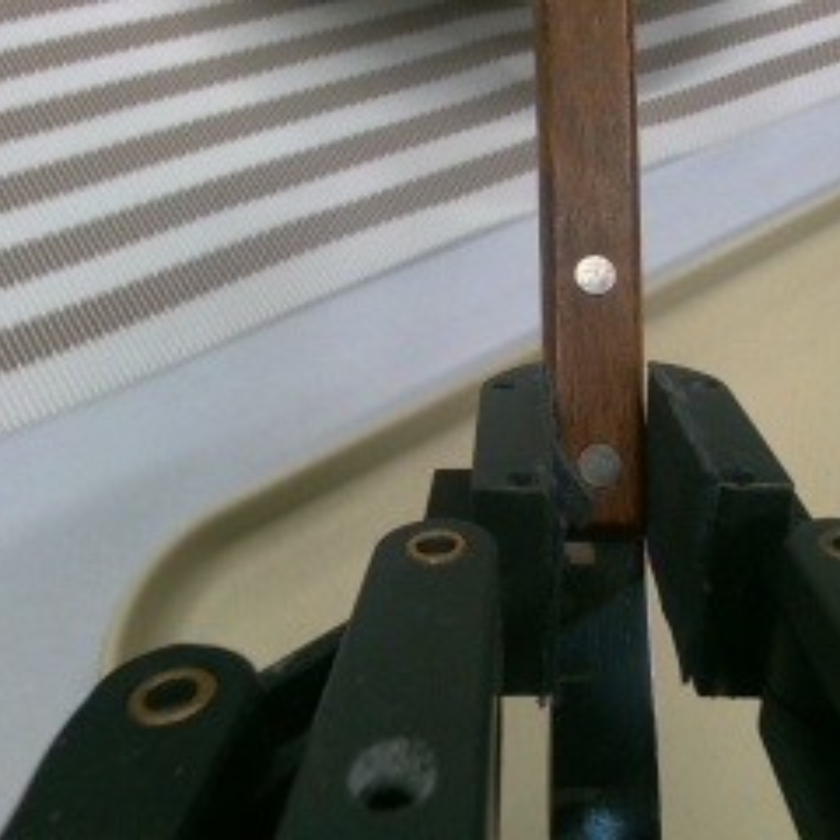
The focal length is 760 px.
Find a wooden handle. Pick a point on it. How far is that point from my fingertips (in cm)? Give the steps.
Where the fingertips would meet: at (589, 434), depth ≈ 11.2 cm
Wooden handle: at (586, 327), depth ≈ 10.0 cm
Ahead = object depth - fingertip depth = 10.0 - 11.2 = -1.2 cm
Right of the fingertips ≈ -0.1 cm
Down from the fingertips ≈ -1.4 cm
Straight-line distance = √(ahead² + right² + down²) = √((-1.2)² + (-0.1)² + (-1.4)²) = 1.8 cm
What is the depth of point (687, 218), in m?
0.23
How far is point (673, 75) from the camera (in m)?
0.27
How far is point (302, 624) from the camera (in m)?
0.15
